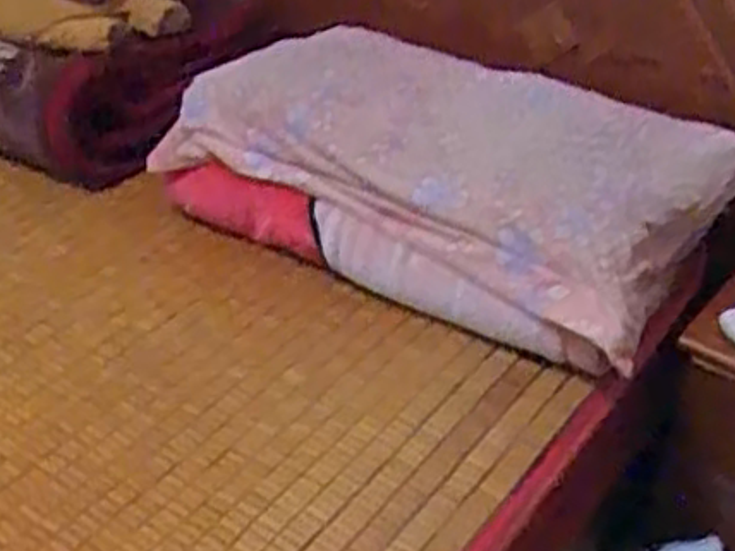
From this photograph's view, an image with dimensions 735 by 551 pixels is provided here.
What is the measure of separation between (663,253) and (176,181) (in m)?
0.72

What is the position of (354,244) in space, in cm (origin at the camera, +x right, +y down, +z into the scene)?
(-1.8, -4.3, 147.4)

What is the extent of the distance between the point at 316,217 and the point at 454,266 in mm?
242

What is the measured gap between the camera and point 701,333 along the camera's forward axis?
4.699 feet

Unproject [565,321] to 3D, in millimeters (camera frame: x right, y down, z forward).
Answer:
(240, 56, 1275)

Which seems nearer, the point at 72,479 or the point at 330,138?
the point at 72,479

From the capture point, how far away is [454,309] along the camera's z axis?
141.1 cm

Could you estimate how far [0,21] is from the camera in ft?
6.49

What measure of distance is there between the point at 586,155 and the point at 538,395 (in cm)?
32.7

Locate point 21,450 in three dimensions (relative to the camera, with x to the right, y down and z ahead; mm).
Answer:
(-407, 206, 1220)

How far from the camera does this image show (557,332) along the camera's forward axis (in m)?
1.31

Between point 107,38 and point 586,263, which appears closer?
point 586,263

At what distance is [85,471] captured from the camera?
1.20 meters

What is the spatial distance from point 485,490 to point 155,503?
372 millimetres

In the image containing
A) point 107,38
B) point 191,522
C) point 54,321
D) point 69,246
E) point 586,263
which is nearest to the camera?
point 191,522

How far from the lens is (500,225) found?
1350 mm

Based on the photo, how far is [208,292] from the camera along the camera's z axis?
1.50 metres

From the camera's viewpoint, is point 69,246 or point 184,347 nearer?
point 184,347

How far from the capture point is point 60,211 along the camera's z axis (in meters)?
1.67

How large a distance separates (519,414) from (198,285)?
51.2 centimetres

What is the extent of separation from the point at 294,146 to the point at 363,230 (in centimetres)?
17.2

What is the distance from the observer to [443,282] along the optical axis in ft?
4.62

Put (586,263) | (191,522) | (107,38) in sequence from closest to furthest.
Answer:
(191,522) < (586,263) < (107,38)
